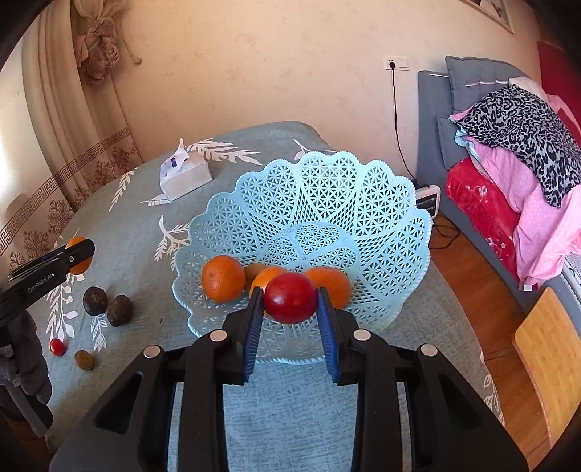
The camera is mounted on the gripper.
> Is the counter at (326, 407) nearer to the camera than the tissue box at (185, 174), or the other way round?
The counter is closest.
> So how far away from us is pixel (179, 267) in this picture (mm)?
It's roughly 180 mm from the lens.
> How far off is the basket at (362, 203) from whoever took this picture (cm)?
About 21.6 cm.
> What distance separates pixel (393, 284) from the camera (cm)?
Roughly 14.1 cm from the viewpoint.
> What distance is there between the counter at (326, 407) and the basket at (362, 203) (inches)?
Best guess: 7.3 in.
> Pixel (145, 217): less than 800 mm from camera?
yes
